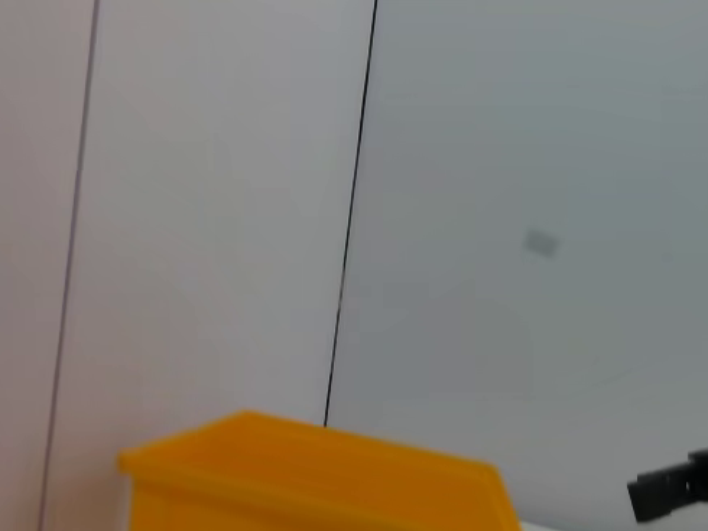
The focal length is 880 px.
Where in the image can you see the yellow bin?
[325,499]

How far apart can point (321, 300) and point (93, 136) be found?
376 mm

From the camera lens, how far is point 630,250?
2.662 ft

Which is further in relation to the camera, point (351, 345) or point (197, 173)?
point (351, 345)

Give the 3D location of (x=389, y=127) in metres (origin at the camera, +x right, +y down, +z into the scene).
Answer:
(0.036, -0.142, 0.901)

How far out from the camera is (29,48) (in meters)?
0.494

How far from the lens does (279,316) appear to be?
2.619ft

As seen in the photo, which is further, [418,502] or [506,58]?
[506,58]

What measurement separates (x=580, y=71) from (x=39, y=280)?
1.765 feet

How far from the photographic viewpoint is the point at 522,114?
84.9cm

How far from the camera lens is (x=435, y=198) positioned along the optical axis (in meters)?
0.882

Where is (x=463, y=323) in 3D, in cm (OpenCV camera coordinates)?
(10.8, 5.8, 87.2)

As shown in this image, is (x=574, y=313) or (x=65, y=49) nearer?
(x=65, y=49)

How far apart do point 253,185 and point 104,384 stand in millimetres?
218

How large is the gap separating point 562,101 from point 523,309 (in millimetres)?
203

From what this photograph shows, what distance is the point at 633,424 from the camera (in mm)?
813

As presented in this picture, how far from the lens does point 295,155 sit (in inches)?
31.11

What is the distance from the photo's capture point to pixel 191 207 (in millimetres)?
653
